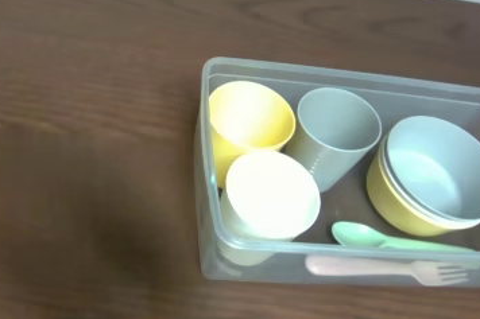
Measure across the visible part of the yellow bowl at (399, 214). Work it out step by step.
Physical size ≈ 8.9 cm
Opposite edges: (369, 167), (435, 235)
Size in the image = √((435 − 369)² + (235 − 167)²) = 95 px
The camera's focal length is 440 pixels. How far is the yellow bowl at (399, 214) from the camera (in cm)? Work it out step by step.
Distance from the camera = focal length × physical size ÷ size in the image = 440 × 8.9 ÷ 95 = 41.2 cm
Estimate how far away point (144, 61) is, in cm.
51.3
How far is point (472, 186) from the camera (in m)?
0.430
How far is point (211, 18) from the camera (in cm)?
57.5
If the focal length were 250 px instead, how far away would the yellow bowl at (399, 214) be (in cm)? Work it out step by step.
Distance from the camera = focal length × physical size ÷ size in the image = 250 × 8.9 ÷ 95 = 23.4 cm
